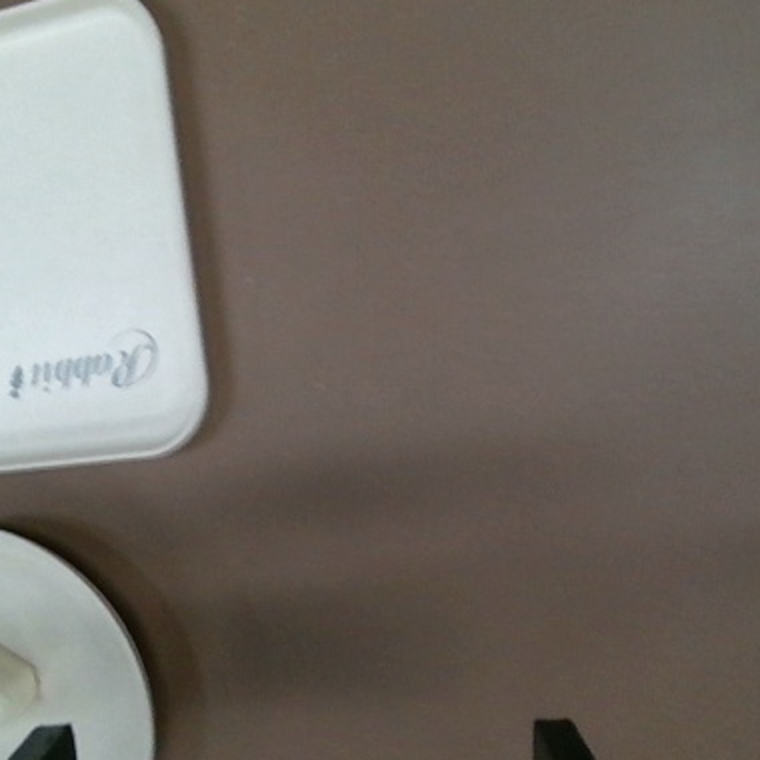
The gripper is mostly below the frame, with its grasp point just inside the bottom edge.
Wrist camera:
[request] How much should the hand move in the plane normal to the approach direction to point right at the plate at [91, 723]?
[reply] The gripper should go 12.3 cm left and 10.4 cm down.
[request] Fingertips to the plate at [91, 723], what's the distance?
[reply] About 27.2 cm straight-line.
